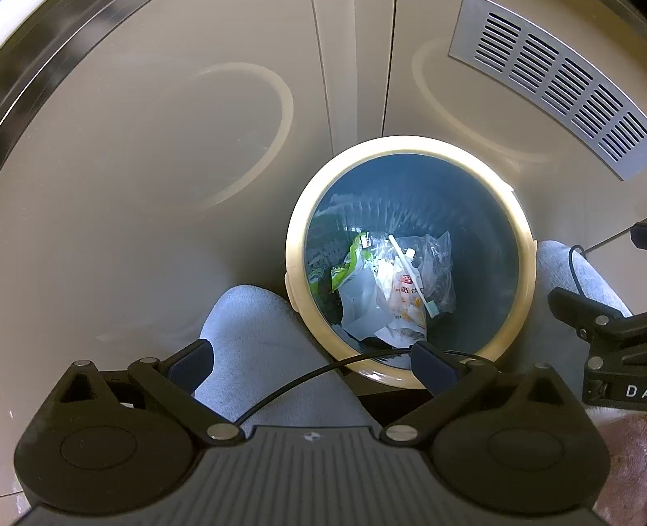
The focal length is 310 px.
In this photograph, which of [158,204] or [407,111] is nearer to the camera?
[158,204]

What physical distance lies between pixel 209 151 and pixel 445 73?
257mm

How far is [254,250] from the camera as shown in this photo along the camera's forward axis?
0.369 m

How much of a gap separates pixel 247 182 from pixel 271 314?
130 millimetres

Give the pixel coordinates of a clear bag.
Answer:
(437, 258)

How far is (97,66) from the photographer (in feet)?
0.306

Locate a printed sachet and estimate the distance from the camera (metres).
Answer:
[409,295], 0.476 metres

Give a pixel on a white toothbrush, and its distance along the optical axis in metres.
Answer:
[409, 274], 0.491 metres

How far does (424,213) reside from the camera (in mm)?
458

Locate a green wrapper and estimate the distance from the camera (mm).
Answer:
(347, 262), 464 mm

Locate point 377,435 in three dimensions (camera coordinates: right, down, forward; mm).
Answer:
(12, 39, 60)

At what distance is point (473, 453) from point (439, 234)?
1.527 feet

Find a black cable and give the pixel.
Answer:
(302, 377)

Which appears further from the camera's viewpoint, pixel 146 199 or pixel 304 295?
pixel 304 295

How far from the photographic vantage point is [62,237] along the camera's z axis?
4.95 inches

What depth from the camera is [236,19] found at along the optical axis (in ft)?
0.481

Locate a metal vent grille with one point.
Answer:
(556, 78)

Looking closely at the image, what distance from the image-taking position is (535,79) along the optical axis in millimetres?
197

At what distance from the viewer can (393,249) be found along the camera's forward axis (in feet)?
1.645

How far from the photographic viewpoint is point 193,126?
0.180m

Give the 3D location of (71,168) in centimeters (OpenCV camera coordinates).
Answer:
(-13.0, -5.0, 11.3)

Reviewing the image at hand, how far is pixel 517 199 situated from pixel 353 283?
0.280 meters

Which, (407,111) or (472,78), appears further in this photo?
(407,111)
